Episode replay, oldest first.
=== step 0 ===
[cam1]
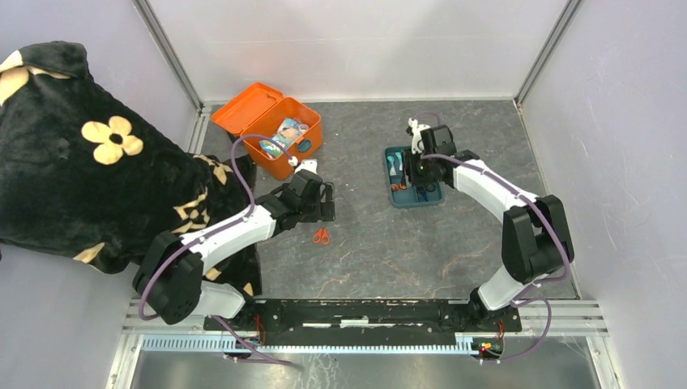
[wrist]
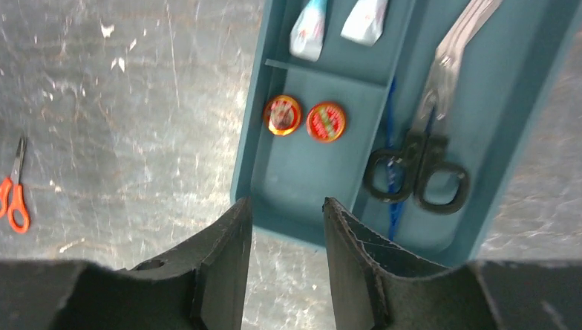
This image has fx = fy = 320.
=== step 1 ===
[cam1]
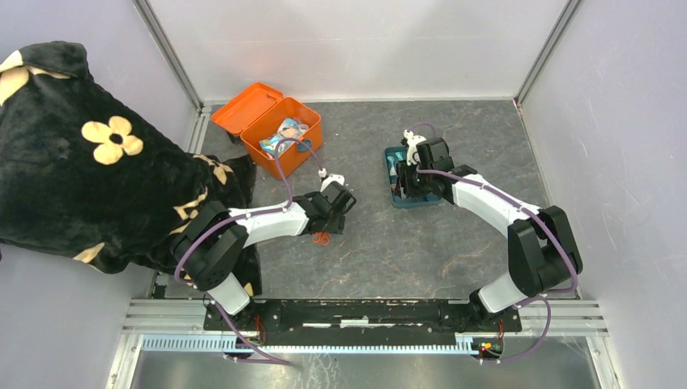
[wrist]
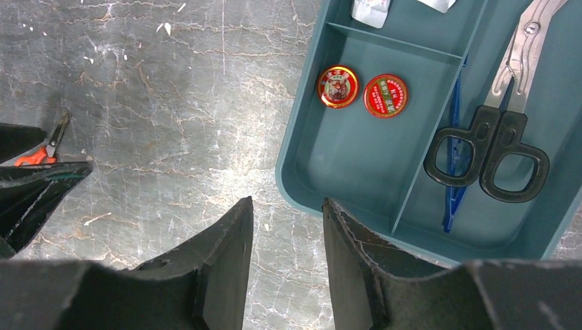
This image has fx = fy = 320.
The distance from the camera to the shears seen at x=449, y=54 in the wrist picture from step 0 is 18.6 centimeters.
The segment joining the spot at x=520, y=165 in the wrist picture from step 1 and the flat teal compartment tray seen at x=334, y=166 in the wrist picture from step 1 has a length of 10.9 centimeters.
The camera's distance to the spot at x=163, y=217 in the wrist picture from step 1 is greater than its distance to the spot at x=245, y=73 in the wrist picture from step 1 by 4.0 centimeters.
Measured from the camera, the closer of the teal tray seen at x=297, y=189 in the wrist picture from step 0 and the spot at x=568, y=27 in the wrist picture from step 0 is the spot at x=568, y=27 in the wrist picture from step 0.
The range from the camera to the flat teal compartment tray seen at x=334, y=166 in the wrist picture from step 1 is 21.4 centimeters.
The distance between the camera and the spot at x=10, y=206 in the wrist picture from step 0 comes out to 29.0 centimeters.
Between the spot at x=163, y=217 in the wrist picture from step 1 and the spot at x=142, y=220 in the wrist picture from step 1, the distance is 2.1 centimeters.
